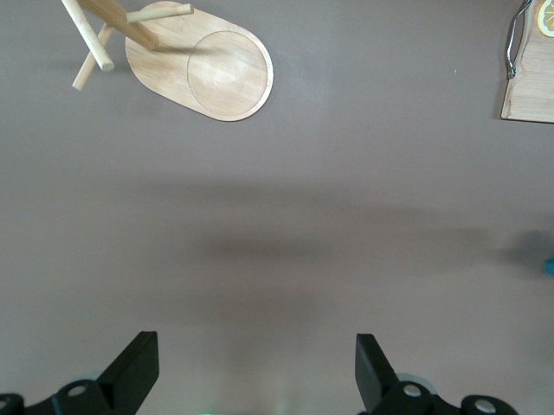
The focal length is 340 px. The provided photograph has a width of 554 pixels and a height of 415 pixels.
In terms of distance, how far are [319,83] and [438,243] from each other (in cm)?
34.7

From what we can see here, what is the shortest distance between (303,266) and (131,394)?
1.586ft

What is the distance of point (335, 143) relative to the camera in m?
0.540

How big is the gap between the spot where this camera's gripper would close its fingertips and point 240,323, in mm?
486

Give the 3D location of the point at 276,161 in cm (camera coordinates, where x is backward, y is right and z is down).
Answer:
(-54.3, -0.5, -8.1)

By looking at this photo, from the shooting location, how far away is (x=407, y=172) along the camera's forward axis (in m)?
0.558

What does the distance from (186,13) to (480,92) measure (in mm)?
453

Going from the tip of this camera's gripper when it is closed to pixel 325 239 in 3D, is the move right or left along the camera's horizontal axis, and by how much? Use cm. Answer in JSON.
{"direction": "right", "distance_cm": 8.9}

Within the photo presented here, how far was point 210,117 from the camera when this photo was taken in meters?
0.517

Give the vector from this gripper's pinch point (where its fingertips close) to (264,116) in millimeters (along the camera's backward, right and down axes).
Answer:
(-358, -13, -210)

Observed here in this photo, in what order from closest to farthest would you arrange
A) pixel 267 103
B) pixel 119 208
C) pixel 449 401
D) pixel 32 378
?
pixel 267 103 → pixel 119 208 → pixel 32 378 → pixel 449 401

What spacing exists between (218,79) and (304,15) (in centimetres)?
15.6

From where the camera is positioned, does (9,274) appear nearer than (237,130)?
No

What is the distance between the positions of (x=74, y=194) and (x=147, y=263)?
0.162 m

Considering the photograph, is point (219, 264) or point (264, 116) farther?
point (219, 264)

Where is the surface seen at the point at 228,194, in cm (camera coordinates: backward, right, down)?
(-55.4, -8.3, -2.7)

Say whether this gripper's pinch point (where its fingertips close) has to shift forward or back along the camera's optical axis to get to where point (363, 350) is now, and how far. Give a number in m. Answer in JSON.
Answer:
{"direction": "back", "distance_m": 0.031}

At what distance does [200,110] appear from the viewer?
51.3cm

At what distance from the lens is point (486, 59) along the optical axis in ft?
1.690

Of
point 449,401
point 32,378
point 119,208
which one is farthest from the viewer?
point 449,401

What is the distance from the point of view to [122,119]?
51.4 centimetres

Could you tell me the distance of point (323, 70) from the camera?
1.669ft

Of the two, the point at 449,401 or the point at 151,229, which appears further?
the point at 449,401

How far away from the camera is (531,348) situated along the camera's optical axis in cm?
67.2

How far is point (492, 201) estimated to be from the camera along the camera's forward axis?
1.903ft

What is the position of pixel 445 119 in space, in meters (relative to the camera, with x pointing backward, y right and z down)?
(-0.537, 0.267, -0.148)

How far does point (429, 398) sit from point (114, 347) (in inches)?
26.06
